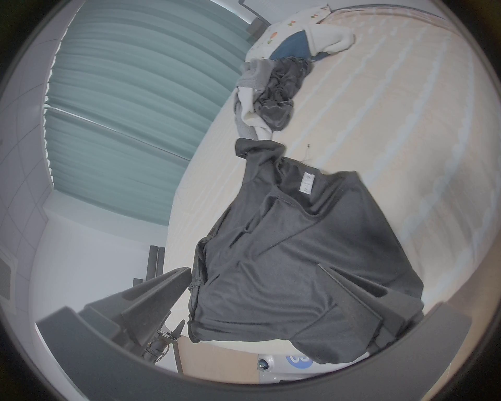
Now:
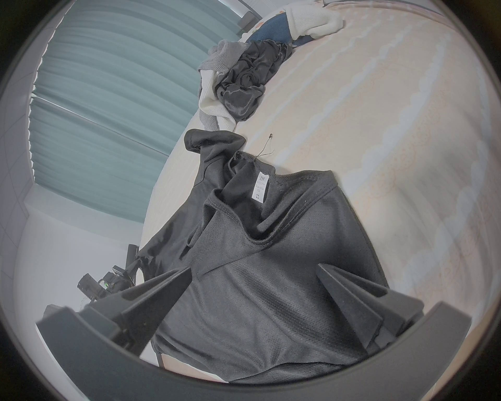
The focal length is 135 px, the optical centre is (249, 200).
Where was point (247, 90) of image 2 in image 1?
[281, 105]
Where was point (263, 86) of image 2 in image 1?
[291, 100]
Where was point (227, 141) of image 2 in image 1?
[270, 148]
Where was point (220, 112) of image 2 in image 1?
[259, 124]
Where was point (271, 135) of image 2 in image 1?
[308, 145]
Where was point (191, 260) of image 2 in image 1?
[250, 244]
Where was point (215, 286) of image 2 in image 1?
[273, 260]
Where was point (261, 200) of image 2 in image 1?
[308, 192]
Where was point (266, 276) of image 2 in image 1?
[318, 241]
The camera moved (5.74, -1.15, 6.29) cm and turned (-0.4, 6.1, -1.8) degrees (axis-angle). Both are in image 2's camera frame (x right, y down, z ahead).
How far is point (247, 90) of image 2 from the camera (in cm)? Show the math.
Match in image 1: (281, 105)
Lens distortion: too large to triangulate
Depth ≈ 21.3 cm
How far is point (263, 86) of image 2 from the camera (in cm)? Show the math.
Match in image 1: (291, 100)
Lens distortion: too large to triangulate
Depth ≈ 24.3 cm
